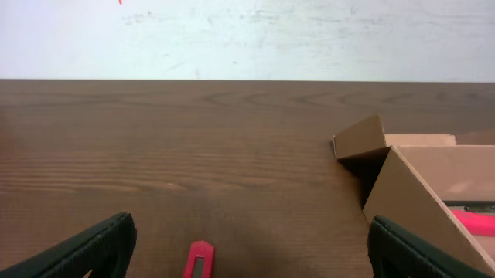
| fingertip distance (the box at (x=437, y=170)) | 265 millimeters |
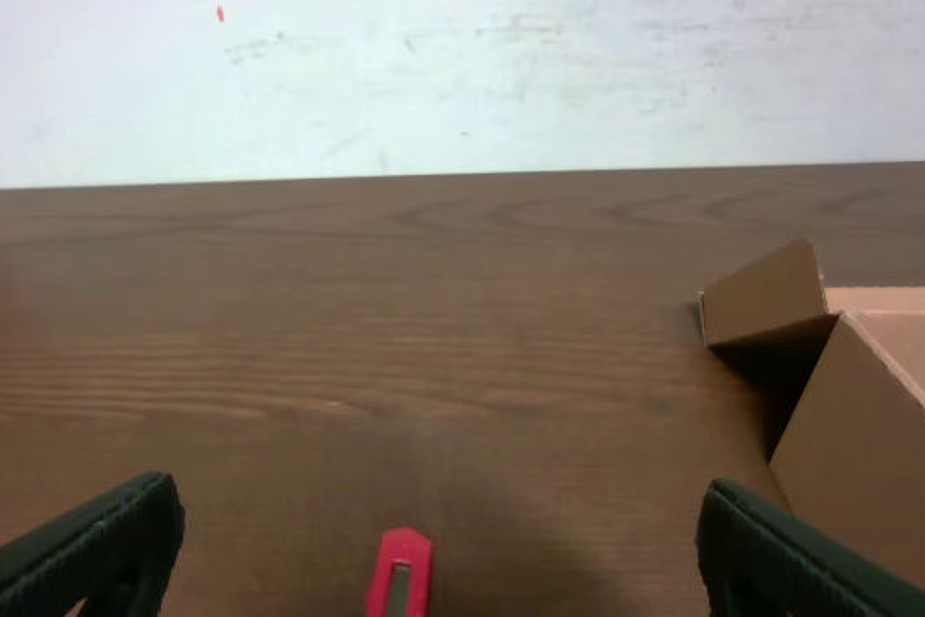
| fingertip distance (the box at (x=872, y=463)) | 211 millimeters |
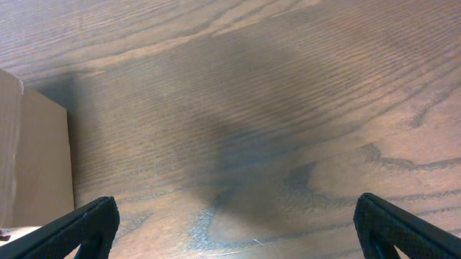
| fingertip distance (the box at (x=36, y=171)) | 191 millimeters |
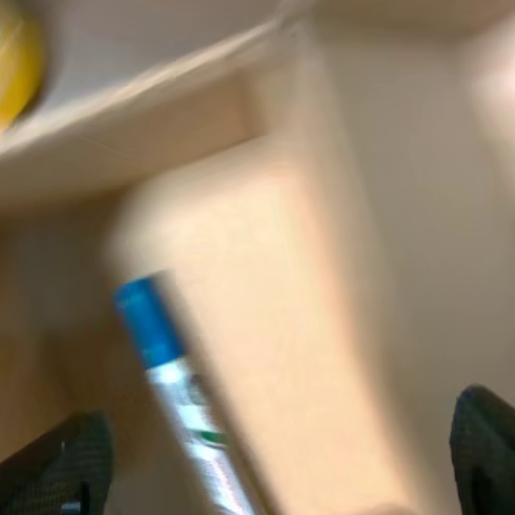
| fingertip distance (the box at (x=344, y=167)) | 152 millimeters |
